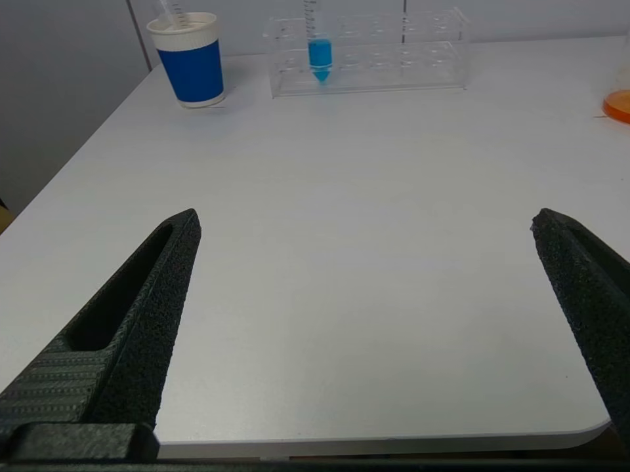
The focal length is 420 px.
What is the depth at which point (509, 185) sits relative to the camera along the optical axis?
1.155 ft

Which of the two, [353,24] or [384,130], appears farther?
[353,24]

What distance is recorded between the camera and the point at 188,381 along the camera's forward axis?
0.790 feet

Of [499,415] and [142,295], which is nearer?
[142,295]

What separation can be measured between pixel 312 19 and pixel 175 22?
0.158 meters

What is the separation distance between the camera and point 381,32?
2.097 feet

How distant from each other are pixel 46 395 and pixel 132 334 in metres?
0.016

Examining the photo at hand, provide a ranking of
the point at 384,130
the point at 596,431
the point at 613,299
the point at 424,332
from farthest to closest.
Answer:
the point at 384,130, the point at 424,332, the point at 596,431, the point at 613,299

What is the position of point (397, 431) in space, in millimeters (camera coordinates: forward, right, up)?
(208, 41, -97)

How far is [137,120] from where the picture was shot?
0.513 metres

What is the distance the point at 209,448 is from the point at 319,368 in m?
0.068

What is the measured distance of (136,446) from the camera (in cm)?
6.2

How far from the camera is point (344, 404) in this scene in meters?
0.222

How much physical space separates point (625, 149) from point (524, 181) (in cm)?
11.8

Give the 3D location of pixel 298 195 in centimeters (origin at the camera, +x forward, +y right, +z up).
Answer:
(36.6, -1.4, 3.5)

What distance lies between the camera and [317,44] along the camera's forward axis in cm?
50.1

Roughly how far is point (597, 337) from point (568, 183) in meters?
0.308

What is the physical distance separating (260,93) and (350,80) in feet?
0.385

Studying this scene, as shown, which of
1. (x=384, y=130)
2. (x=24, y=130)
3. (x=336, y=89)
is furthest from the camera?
(x=24, y=130)

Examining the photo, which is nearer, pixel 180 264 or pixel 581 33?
pixel 180 264

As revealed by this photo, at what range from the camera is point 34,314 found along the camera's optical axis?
11.50 inches

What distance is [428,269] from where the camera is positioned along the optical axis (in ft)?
0.946

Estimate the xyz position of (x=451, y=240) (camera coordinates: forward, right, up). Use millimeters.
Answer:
(307, 100, -4)
